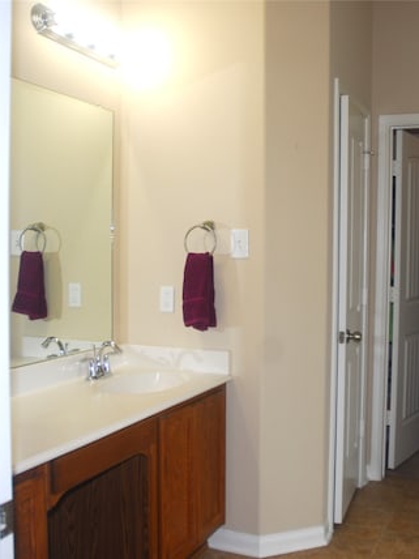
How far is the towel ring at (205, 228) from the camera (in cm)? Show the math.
Edge pixels: (211, 220), (211, 254)
Actual size ~ 15.0 cm
Size in pixels = 254 - 220 = 34 px
Focal length ~ 600 px
Distance = focal length * actual size / size in pixels = 600 * 15.0 / 34 = 264.7 cm
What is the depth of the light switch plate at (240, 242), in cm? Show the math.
Edge pixels: (239, 228), (239, 258)
Actual size ~ 13.0 cm
Size in pixels = 258 - 228 = 30 px
Distance = focal length * actual size / size in pixels = 600 * 13.0 / 30 = 260.0 cm
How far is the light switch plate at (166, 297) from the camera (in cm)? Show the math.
Edge pixels: (166, 285), (166, 312)
Actual size ~ 12.3 cm
Size in pixels = 312 - 285 = 27 px
Distance = focal length * actual size / size in pixels = 600 * 12.3 / 27 = 273.3 cm
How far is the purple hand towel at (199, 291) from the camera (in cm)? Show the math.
Edge pixels: (198, 252), (199, 330)
Actual size ~ 33.1 cm
Size in pixels = sqrt((199 - 198)**2 + (330 - 252)**2) = 78 px
Distance = focal length * actual size / size in pixels = 600 * 33.1 / 78 = 254.6 cm
